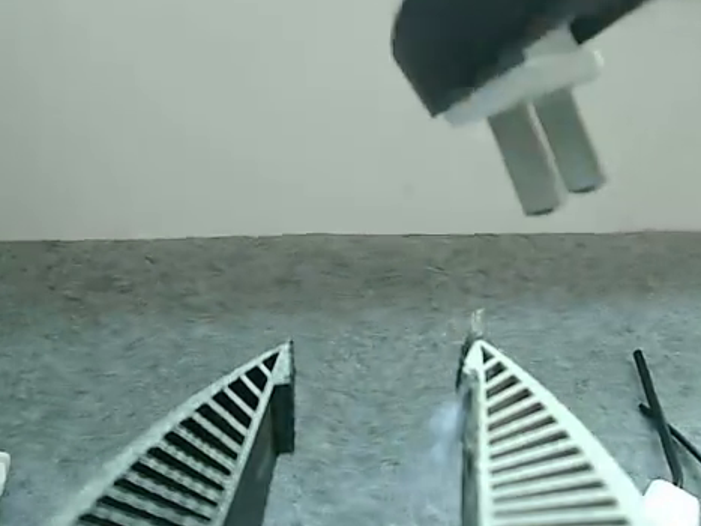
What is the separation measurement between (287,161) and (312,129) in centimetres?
2.8

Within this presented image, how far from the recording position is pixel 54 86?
15.86 inches

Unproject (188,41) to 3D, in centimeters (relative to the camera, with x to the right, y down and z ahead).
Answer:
(-10.0, -13.6, 41.4)

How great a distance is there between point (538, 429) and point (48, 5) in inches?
15.09

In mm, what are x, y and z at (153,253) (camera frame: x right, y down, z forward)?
(-132, -7, 449)

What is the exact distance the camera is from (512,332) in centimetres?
42.6

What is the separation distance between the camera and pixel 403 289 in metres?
0.456

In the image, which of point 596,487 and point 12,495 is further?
point 12,495

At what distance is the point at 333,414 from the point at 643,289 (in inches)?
11.33

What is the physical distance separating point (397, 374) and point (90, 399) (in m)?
0.157

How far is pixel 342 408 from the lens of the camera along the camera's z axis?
1.112 ft

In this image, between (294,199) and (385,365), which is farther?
(294,199)

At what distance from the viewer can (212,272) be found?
0.437 meters

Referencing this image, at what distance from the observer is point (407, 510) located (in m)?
0.287

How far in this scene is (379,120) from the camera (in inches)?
18.89

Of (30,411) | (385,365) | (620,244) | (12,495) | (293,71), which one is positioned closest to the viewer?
(12,495)

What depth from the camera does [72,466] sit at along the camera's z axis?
28.1cm

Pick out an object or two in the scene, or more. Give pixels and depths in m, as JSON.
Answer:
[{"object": "pale wall", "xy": [152, 62], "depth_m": 0.414}]
